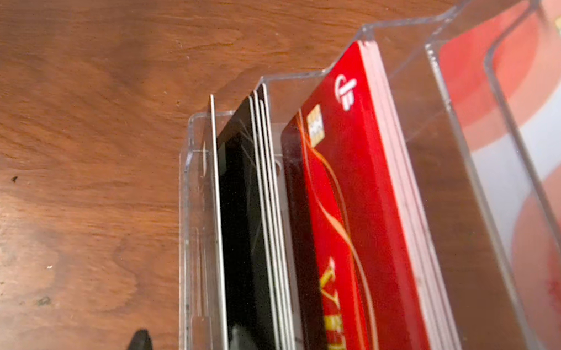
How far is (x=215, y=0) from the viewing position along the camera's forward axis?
0.649 feet

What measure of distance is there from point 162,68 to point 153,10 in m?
0.04

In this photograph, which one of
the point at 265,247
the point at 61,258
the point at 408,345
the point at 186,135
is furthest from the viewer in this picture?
the point at 186,135

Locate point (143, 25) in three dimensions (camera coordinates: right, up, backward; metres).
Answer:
(-0.074, 0.076, -0.184)

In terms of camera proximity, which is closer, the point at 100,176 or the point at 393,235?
the point at 393,235

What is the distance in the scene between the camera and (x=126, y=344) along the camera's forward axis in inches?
5.30

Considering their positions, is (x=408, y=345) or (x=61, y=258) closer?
(x=408, y=345)

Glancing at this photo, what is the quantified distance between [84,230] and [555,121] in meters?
0.15

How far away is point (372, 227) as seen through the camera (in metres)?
0.09

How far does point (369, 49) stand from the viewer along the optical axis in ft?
0.33

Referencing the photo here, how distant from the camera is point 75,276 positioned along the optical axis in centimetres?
13.8

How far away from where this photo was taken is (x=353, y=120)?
3.96 inches

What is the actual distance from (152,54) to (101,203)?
77mm

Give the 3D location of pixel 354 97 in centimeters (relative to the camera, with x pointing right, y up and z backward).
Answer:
(1.7, 1.9, -10.1)

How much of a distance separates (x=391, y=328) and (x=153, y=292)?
0.09 meters

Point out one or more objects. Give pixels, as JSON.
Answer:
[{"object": "clear acrylic compartment rack", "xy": [198, 181]}]

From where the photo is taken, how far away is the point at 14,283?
0.13 metres

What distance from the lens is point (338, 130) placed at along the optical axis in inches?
4.19
